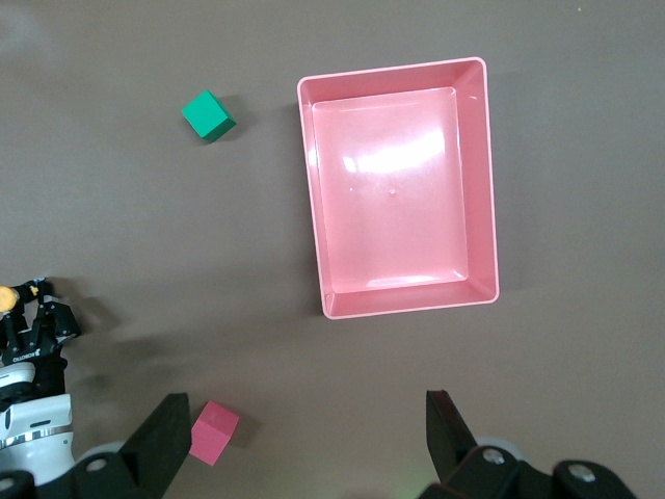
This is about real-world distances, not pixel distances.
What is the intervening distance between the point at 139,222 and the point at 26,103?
247 millimetres

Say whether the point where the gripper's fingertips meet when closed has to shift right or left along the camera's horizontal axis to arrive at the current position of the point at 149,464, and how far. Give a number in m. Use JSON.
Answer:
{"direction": "left", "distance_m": 0.044}

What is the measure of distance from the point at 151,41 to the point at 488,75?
0.508 meters

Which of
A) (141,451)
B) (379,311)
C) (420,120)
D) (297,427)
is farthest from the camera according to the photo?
(297,427)

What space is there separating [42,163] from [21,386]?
34.3 centimetres

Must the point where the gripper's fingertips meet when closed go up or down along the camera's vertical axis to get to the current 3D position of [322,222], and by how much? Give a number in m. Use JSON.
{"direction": "up", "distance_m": 0.103}

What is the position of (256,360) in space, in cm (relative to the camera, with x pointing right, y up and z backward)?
(-13.2, -18.3, -67.3)

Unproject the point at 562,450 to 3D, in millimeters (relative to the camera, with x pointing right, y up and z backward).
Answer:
(392, -344, -686)

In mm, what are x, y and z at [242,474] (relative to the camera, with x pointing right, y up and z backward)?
(-164, -396, -707)

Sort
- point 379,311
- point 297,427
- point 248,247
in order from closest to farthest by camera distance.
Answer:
point 379,311 < point 248,247 < point 297,427

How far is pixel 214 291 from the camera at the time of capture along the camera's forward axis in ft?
2.152

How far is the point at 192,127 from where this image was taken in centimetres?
61.7

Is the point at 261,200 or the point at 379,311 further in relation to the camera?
the point at 261,200

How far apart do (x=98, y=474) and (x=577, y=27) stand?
2.433 feet

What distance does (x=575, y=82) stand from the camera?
1.948 feet

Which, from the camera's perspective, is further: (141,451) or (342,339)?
(342,339)

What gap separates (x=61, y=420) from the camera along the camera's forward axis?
0.483 m

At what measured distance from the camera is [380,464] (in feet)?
2.289

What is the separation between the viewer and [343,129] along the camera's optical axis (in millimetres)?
611

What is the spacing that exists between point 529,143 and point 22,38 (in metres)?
0.783

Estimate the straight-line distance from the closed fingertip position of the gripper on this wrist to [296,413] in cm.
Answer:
56.8

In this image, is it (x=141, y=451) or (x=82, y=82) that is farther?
(x=82, y=82)

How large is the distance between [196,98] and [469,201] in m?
0.422

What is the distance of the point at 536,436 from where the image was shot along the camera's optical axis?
0.683 metres

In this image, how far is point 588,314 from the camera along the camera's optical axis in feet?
2.126

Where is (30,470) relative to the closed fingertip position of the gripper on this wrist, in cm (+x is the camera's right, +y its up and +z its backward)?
(-33.5, -18.9, -29.0)

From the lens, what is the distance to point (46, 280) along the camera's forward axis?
2.142 feet
